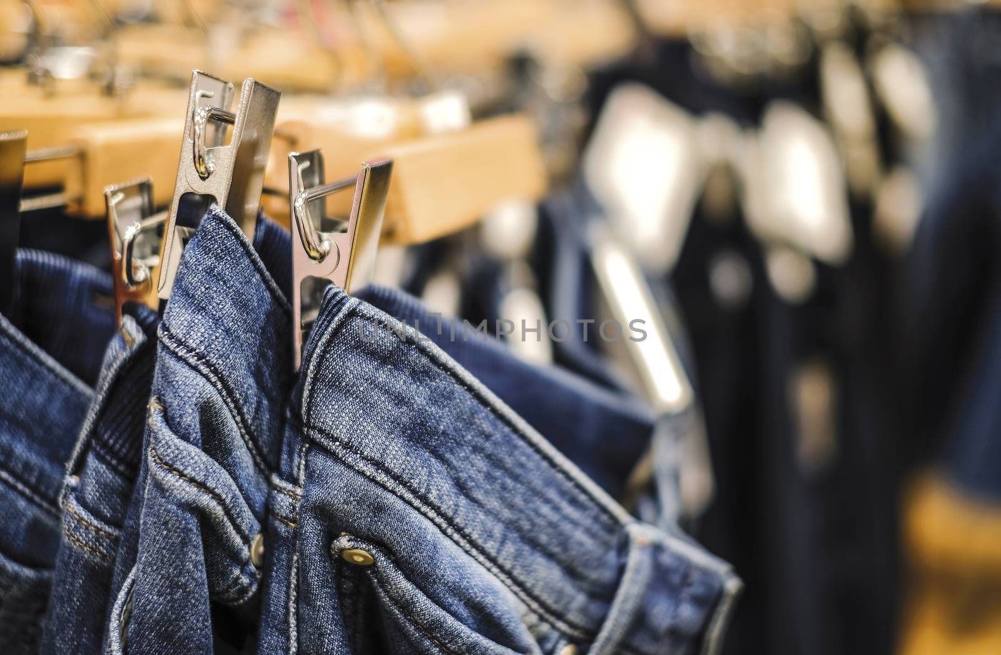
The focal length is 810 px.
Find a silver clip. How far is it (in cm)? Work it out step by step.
Position in the image: (218, 162)
Edge pixels: (165, 298), (249, 78)
Size in pixels = sqrt((249 - 165)**2 + (298 - 78)**2) = 235 px
Actual size ~ 6.0 cm
Distance = focal length * actual size / size in pixels = 810 * 6.0 / 235 = 20.7 cm
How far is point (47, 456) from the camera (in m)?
0.227
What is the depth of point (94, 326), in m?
0.249
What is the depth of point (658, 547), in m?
0.253
